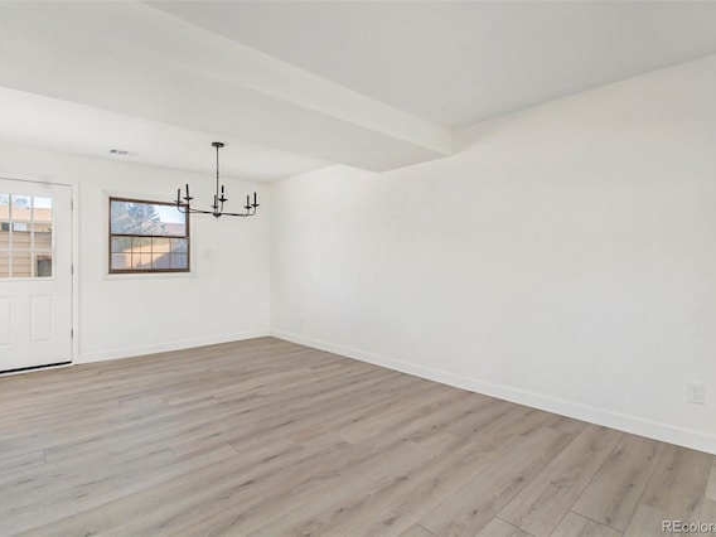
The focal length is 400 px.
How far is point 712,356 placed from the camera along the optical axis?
9.03 feet

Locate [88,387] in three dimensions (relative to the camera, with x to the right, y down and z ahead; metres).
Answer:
(-2.70, 1.20, 3.89)

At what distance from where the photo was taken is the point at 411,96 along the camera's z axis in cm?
324

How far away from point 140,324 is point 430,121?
14.6 feet

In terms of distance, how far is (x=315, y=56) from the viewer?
8.42 ft

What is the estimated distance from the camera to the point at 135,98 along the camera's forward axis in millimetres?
2618

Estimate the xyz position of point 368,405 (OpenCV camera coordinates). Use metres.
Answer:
(0.09, 1.21, 3.54)

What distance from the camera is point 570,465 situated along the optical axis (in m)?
2.54

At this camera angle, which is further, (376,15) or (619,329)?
(619,329)

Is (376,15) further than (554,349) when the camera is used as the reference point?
No

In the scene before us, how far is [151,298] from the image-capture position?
17.7 feet

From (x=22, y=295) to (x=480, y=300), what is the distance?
5036 mm

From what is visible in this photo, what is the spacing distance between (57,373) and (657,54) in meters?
6.15

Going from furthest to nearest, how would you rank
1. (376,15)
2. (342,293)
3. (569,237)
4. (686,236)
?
(342,293)
(569,237)
(686,236)
(376,15)

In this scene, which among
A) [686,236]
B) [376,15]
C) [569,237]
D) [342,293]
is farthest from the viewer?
[342,293]

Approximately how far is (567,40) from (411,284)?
2.66 m

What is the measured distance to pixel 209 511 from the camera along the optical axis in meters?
2.00

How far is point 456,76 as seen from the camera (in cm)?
292

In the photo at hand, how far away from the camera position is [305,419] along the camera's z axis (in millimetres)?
3209

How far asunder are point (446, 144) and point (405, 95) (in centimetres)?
99

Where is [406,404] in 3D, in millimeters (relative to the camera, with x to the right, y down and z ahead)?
(427, 1208, 3588)

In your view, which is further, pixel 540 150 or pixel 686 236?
pixel 540 150

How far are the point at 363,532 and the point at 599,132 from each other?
3.21m
